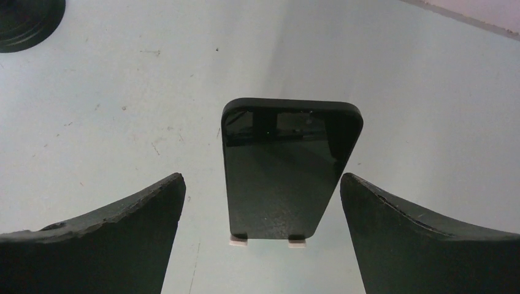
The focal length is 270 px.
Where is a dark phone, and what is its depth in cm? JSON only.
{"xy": [289, 138], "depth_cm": 13.6}
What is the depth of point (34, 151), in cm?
26.7
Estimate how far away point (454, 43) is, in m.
0.32
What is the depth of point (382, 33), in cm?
31.6
